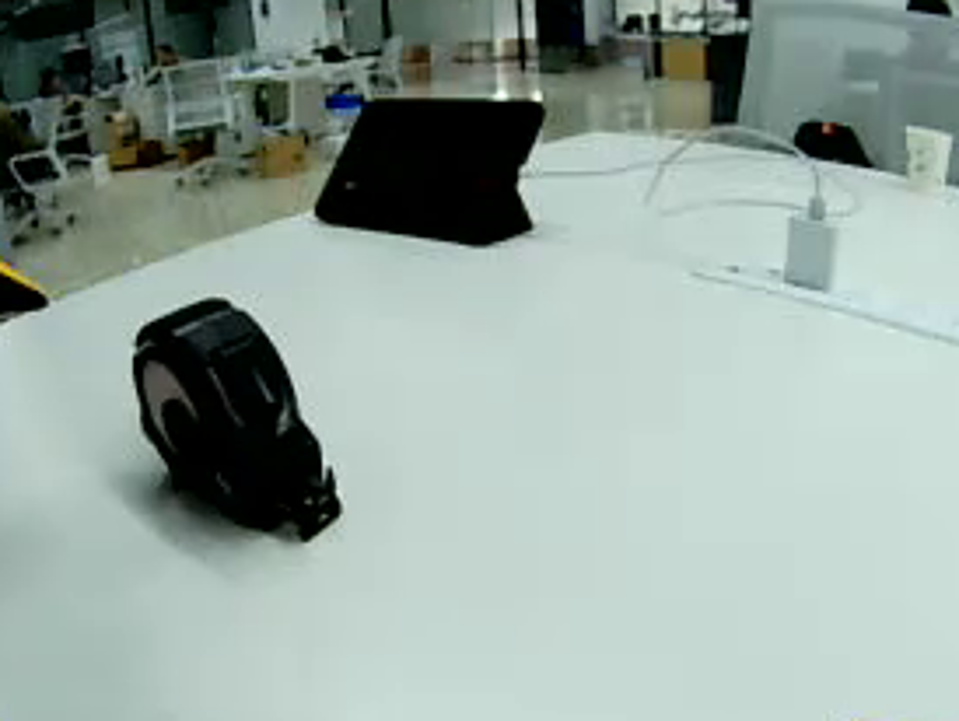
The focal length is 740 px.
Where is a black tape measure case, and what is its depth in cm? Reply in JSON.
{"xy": [218, 414], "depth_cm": 28.6}
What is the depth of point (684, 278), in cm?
53.0
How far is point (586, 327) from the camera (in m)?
0.461
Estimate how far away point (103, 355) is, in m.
0.485
